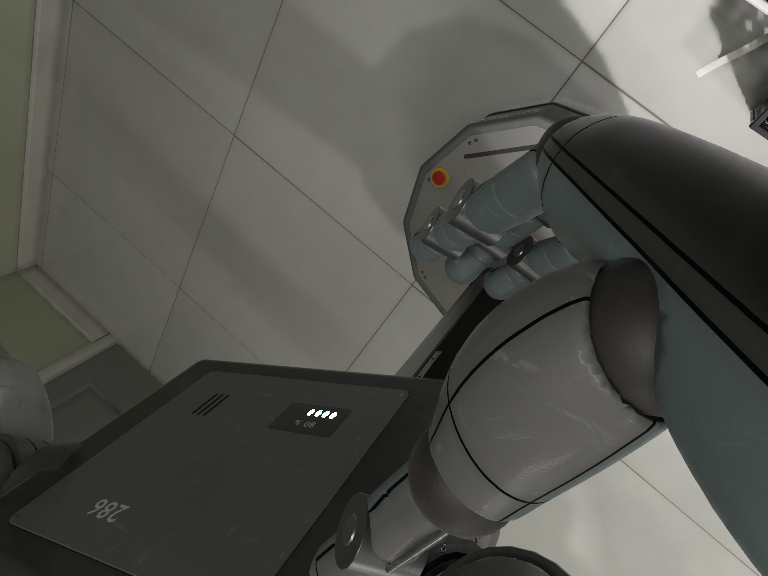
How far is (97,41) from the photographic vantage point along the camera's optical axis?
6.287ft

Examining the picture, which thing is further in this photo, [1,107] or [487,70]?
[1,107]

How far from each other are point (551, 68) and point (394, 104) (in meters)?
0.437

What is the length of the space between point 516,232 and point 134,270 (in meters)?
2.467

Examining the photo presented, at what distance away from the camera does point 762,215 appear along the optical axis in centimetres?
7.2

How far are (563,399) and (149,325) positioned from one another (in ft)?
8.785

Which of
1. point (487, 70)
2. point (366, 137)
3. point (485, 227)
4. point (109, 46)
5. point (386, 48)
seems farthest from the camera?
point (109, 46)

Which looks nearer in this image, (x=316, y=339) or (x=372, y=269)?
(x=372, y=269)

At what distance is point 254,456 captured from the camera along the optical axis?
42.3cm

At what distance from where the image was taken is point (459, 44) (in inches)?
52.93

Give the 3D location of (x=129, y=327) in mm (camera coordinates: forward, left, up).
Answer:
(2584, 1260, -196)

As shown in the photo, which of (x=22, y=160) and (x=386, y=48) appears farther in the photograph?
(x=22, y=160)

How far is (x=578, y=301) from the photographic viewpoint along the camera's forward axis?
8.6 cm

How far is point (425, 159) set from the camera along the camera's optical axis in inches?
59.58

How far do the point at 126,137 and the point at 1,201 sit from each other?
75.7 cm

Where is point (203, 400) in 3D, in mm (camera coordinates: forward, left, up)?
(530, 183, -114)

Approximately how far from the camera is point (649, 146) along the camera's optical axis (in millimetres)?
99

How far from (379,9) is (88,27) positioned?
1201 millimetres

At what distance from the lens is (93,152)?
7.138 ft

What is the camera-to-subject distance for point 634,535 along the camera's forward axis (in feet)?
5.598

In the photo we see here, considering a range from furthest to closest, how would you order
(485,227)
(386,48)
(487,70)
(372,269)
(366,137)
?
1. (372,269)
2. (366,137)
3. (386,48)
4. (487,70)
5. (485,227)

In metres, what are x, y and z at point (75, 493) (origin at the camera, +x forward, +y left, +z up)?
(0.426, 0.252, -0.168)

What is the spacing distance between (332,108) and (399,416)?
4.371ft
